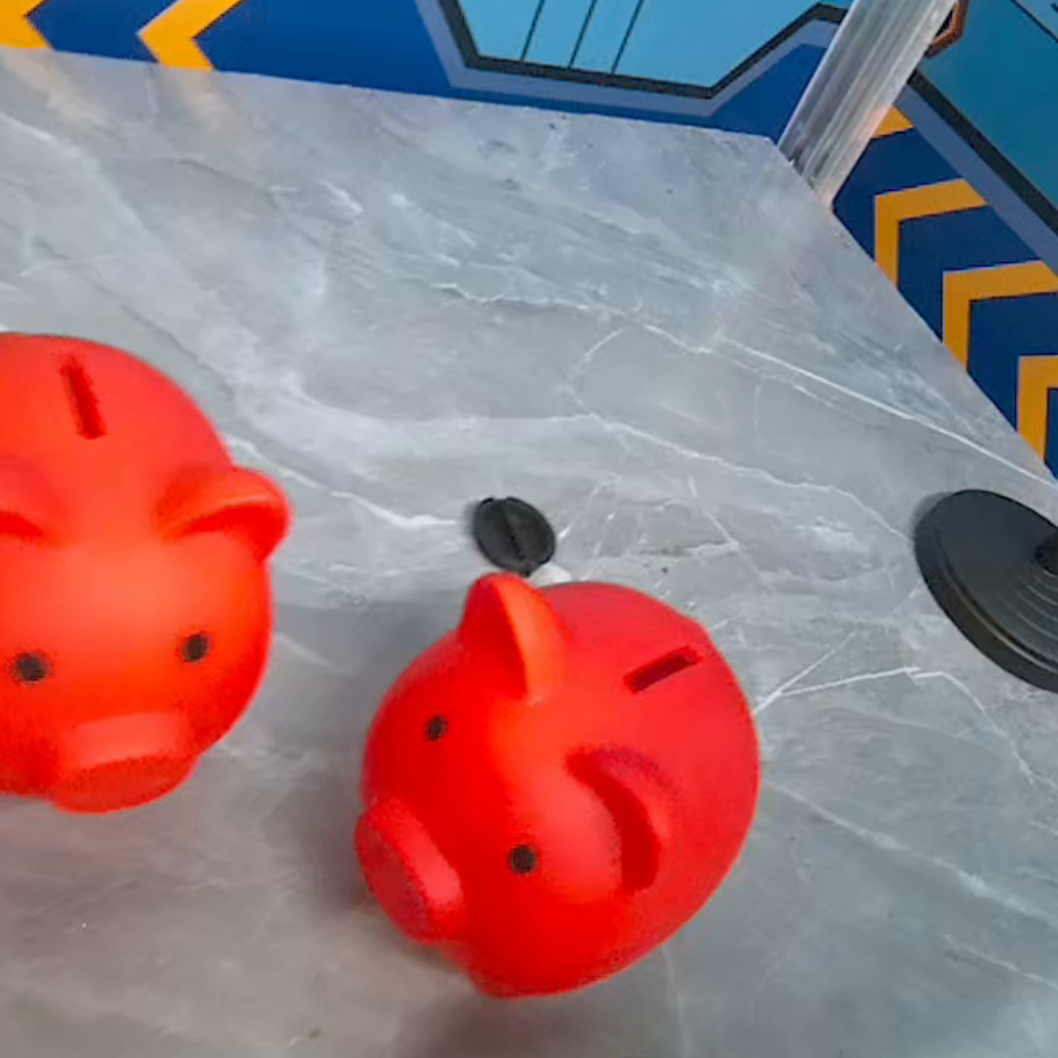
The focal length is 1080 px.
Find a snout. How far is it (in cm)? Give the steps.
Pixel: (408, 874)
Edge pixels: (365, 813), (453, 938)
Span in the image = √((453 − 365)² + (938 − 813)²) = 153 px
True span ≈ 3.7 cm
Depth = focal length × true span / span in the image = 1080 × 3.7 / 153 = 26.1 cm
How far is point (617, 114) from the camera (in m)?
0.740
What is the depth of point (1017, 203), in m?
0.717
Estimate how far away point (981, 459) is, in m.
0.628
